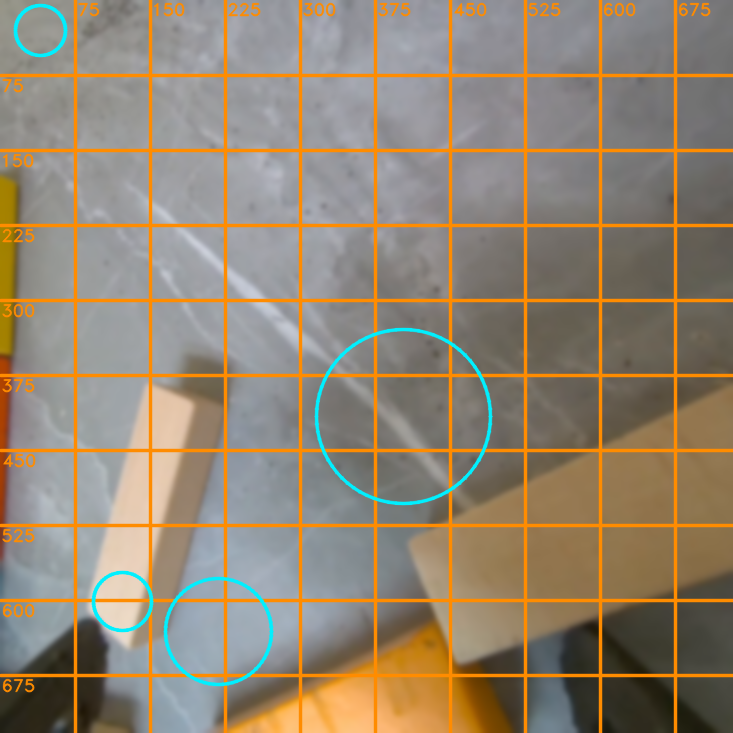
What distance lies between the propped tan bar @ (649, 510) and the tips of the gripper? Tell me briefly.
The distance separating the propped tan bar @ (649, 510) from the fingertips is 6.6 centimetres.
